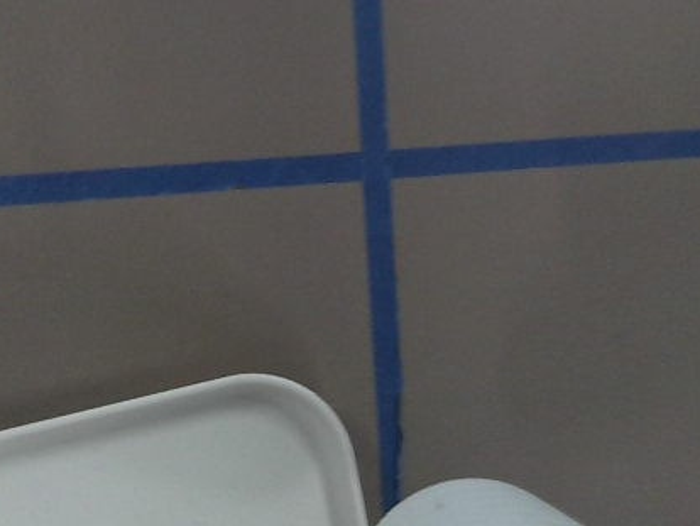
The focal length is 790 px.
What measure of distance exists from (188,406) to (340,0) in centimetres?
14.6

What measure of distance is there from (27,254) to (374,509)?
0.475ft

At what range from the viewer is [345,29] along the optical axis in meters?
0.272

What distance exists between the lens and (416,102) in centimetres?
27.5

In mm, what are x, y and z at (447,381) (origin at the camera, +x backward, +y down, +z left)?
(-274, 41, -34)

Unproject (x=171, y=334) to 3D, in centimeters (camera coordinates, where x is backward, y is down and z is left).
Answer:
(-25.9, 2.4, 6.0)

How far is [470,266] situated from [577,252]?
39 millimetres

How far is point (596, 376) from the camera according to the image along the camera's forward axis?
28.3 cm

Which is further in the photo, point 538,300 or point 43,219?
point 538,300

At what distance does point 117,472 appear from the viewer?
0.824 feet

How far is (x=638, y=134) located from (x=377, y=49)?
0.322ft

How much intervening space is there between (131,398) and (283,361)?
0.052 meters

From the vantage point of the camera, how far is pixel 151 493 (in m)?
0.252

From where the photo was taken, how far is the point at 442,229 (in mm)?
276

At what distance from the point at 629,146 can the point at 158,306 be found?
175 millimetres

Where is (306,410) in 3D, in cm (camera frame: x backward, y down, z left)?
(-25.7, 4.8, 1.4)

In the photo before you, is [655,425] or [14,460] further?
[655,425]

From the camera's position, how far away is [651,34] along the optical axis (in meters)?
0.289

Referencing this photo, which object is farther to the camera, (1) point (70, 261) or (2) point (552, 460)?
(2) point (552, 460)

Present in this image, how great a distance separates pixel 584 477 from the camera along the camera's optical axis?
282mm

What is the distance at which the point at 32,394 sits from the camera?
25.1cm
